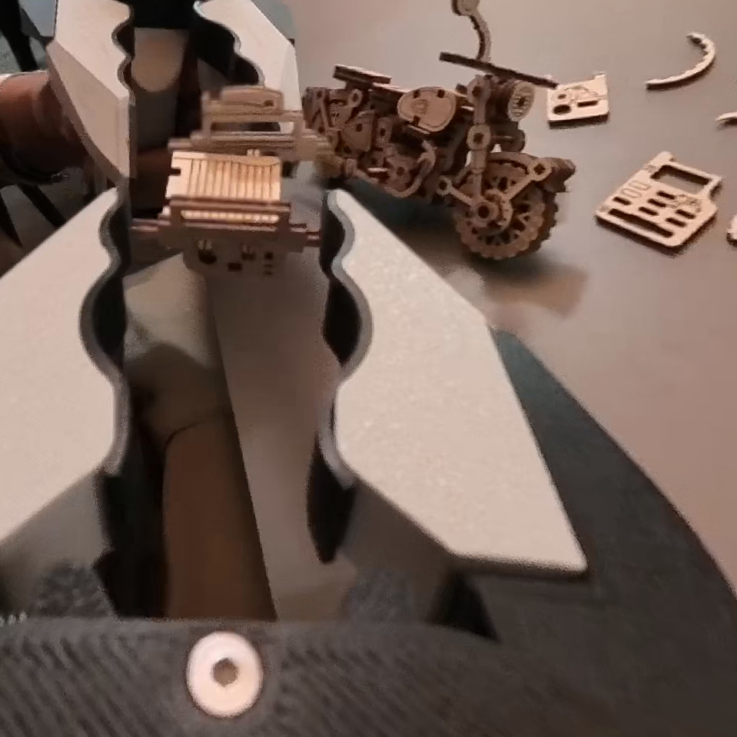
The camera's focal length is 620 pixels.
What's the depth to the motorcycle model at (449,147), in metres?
0.231 metres
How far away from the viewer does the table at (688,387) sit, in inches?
7.9 inches
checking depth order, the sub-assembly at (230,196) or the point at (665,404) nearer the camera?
The sub-assembly at (230,196)
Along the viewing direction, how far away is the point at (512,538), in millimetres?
74 millimetres
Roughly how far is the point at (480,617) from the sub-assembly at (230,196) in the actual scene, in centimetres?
9.9 centimetres
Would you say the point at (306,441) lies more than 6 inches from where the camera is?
Yes
